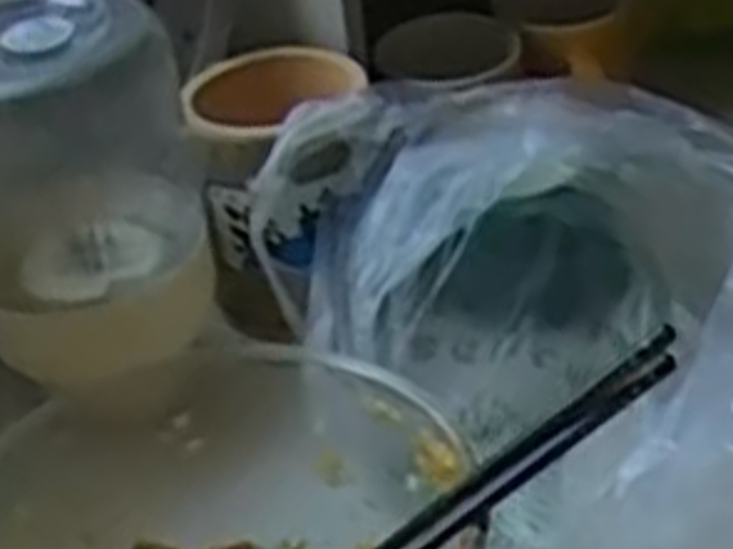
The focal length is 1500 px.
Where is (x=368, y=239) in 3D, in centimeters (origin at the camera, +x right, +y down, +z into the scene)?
(0.1, -1.5, 67.5)

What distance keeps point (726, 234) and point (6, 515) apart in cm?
34.9

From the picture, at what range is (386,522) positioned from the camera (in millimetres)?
614

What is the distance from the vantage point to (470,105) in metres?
0.72

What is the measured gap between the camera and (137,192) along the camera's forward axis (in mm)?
710

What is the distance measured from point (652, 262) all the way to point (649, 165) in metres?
0.05

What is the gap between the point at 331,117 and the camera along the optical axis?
0.70m

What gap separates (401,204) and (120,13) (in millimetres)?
147

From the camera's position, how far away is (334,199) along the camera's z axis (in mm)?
739

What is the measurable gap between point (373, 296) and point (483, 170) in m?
0.08

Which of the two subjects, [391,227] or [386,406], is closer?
[386,406]

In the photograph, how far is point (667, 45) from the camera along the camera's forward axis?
0.96 m

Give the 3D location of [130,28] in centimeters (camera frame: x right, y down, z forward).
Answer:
(-10.0, -10.4, 65.3)

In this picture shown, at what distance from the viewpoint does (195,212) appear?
2.390ft

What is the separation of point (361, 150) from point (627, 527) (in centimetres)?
22.3

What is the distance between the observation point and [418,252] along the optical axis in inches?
26.11

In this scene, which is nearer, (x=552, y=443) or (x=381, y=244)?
(x=552, y=443)

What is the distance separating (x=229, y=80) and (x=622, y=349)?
0.838 ft

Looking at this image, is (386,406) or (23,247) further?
(23,247)

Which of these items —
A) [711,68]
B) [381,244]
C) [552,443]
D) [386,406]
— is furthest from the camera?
[711,68]

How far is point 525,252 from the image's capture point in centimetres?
70.3

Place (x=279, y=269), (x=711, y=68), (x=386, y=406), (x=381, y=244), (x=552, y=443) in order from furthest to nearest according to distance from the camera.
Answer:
(x=711, y=68) → (x=279, y=269) → (x=381, y=244) → (x=386, y=406) → (x=552, y=443)

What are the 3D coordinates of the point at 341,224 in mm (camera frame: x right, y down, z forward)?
(-12, -24, 747)
